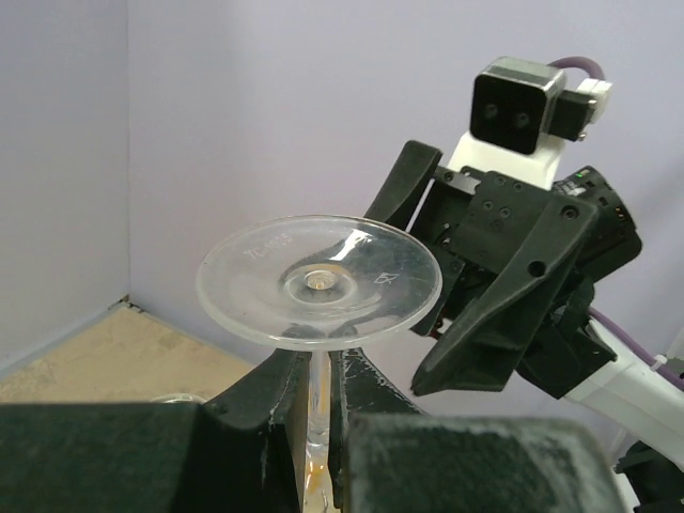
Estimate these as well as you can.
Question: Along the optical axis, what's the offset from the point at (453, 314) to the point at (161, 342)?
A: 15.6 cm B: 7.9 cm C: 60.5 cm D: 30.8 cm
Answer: C

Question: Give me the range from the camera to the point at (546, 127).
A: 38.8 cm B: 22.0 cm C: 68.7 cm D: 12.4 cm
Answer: B

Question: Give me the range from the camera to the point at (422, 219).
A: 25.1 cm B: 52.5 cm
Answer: A

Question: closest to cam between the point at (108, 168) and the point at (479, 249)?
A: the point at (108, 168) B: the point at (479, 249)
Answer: B

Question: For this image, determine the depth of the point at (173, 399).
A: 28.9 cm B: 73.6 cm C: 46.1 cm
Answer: B

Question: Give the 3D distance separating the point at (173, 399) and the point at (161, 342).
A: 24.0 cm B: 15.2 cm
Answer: B

